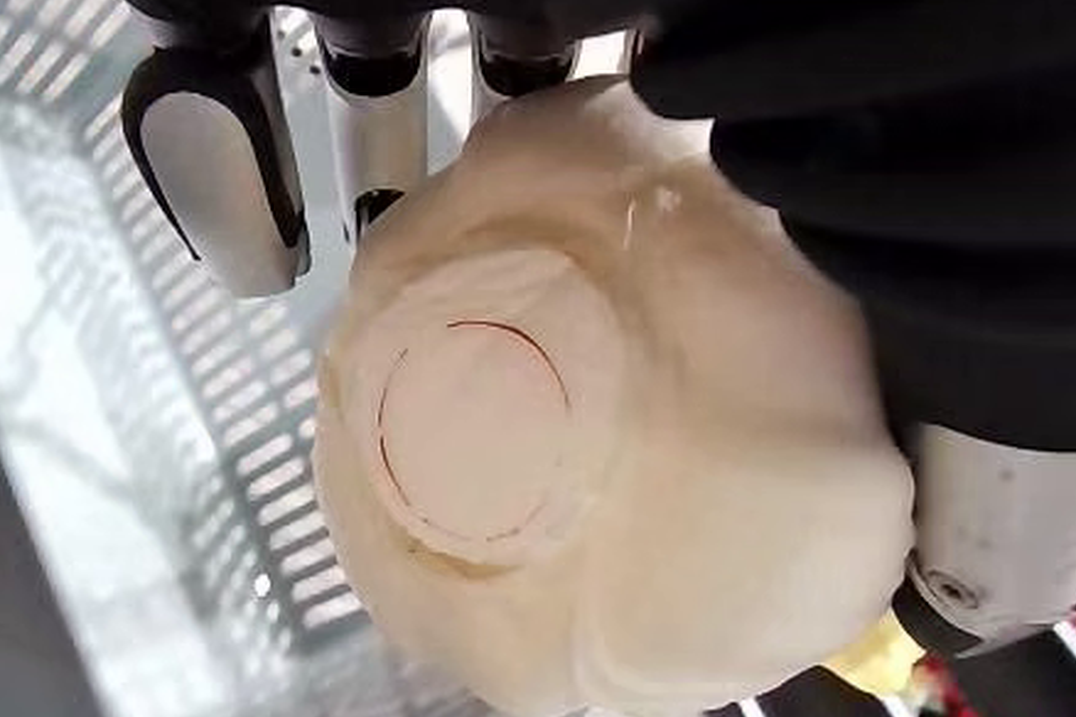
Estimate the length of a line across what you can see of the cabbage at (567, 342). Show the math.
Physical size ≈ 8.2 cm
Endpoints: (491, 114), (690, 711)
Size in the image = √((690 - 491)² + (711 - 114)²) = 629 px
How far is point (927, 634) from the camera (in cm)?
9.9
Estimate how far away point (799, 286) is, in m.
0.079
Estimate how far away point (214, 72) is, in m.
0.094
